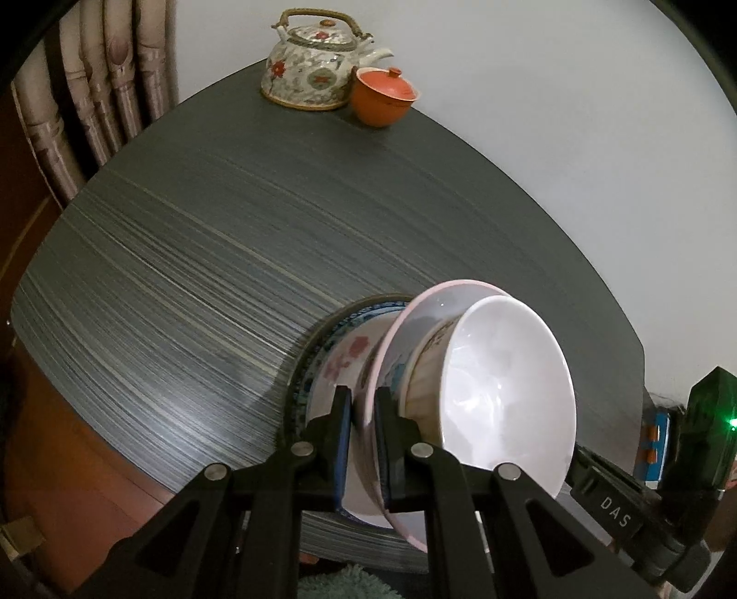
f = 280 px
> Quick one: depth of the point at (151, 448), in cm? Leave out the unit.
12.2
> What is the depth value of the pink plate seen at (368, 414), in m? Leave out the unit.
0.103
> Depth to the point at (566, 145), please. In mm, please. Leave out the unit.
268
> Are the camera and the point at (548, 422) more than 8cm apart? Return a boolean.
True
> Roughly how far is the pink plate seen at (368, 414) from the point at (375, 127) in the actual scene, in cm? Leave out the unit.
30.4
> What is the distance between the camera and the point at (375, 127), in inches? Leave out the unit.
10.7
